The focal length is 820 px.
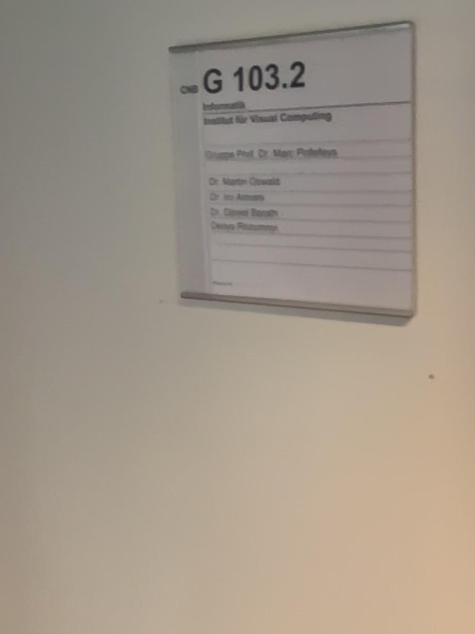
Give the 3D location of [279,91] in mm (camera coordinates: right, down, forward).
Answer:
(33, -177, 637)

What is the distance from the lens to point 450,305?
604 mm

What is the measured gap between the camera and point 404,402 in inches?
25.2

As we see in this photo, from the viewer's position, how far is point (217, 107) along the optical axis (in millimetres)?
668

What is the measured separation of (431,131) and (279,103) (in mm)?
126

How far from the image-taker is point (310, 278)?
65 centimetres

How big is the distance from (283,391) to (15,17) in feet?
1.42

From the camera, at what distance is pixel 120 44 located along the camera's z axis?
0.71 meters

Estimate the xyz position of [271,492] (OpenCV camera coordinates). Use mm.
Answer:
(30, 149, 720)

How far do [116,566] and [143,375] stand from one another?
203 millimetres

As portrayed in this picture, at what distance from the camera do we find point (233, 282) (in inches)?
27.4

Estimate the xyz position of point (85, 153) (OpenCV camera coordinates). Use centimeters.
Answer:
(-14, -15, 75)

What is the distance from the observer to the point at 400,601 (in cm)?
67

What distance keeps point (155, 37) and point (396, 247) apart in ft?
0.91

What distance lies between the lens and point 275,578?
2.41 ft

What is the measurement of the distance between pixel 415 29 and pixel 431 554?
40 centimetres

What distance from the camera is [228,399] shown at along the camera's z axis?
0.73 metres
